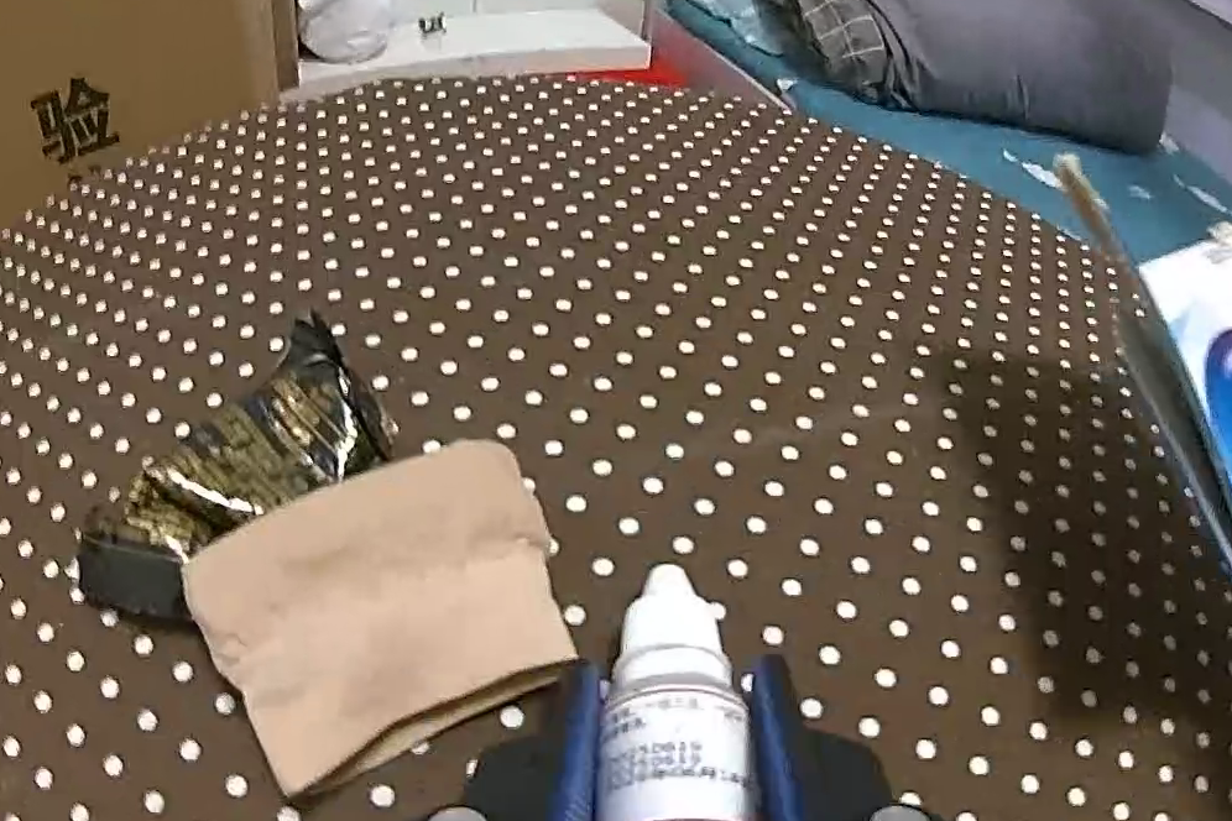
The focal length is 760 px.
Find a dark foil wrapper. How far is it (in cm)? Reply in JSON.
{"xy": [257, 458], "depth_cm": 13.4}
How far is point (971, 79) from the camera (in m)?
1.069
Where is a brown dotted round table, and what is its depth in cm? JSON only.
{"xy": [666, 359], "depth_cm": 19.2}
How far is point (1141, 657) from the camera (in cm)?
15.2
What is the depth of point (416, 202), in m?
0.228
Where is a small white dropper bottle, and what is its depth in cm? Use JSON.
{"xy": [678, 779], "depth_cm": 9.8}
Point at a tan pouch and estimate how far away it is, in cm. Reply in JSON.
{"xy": [381, 594], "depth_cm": 12.0}
